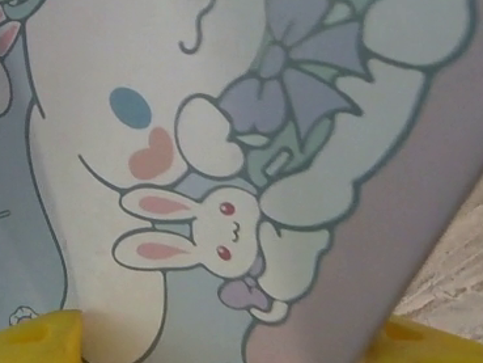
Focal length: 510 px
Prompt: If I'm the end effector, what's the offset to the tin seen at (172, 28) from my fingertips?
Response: Left: 0.2 inches, up: 2.1 inches, forward: 0.5 inches.

